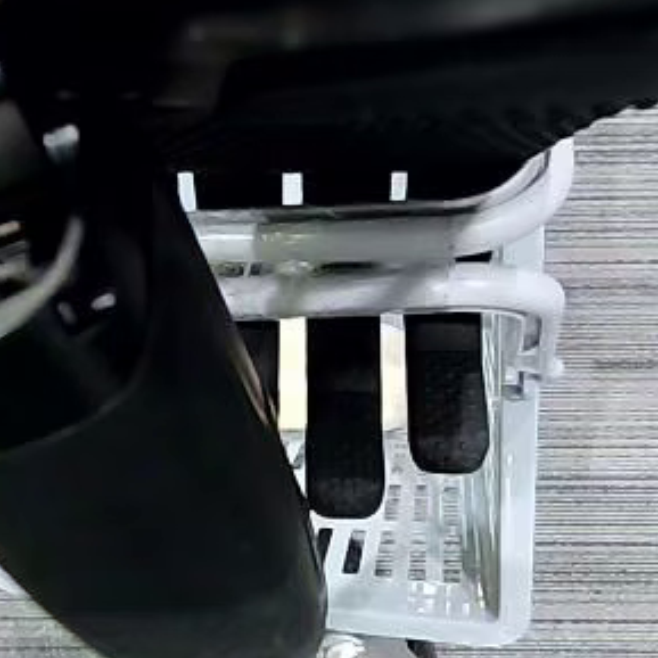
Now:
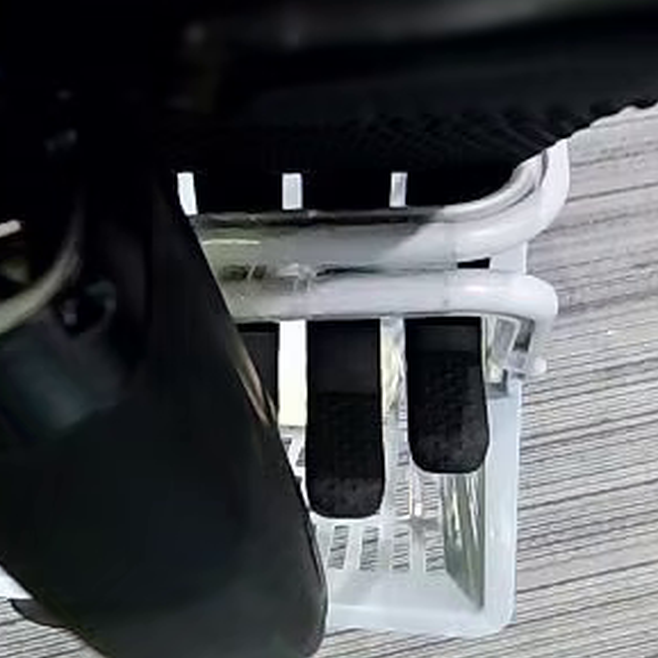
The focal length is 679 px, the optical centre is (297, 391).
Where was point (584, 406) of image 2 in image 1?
[630, 459]
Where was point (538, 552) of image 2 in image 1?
[557, 587]
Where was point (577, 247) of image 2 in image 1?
[653, 307]
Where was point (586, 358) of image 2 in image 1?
[641, 414]
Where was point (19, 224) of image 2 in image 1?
on the gripper
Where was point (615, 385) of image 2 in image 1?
out of view
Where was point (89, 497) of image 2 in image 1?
on the gripper
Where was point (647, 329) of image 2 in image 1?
out of view
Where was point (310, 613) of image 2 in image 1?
on the gripper
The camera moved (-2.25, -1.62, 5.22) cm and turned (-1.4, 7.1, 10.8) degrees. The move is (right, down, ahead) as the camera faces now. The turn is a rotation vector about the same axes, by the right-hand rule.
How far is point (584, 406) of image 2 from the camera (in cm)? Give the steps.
Match in image 1: (630, 459)
Lens distortion: small
Without the rotation = (630, 459) rotated by (1.4, -7.1, -10.8) degrees = (536, 387)
Shift in x = 536 - 584 = -48 px
Pixels from centre = 536 - 297 = 239 px
Depth = (focal length * move right - pixels from centre * move ahead) / shift = (679 * (-2.25) - 239 * 5.22) / (-48) = (-1527.75 - 1247.58) / (-48) = -2775.33 / (-48) = 57.8 cm
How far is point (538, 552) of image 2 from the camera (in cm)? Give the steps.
Match in image 1: (557, 587)
Lens distortion: small
Without the rotation = (557, 587) rotated by (1.4, -7.1, -10.8) degrees = (492, 520)
Shift in x = 492 - 538 = -46 px
Pixels from centre = 492 - 297 = 195 px
Depth = (focal length * move right - pixels from centre * move ahead) / shift = (679 * (-2.25) - 195 * 5.22) / (-46) = (-1527.75 - 1017.9) / (-46) = -2545.65 / (-46) = 55.3 cm
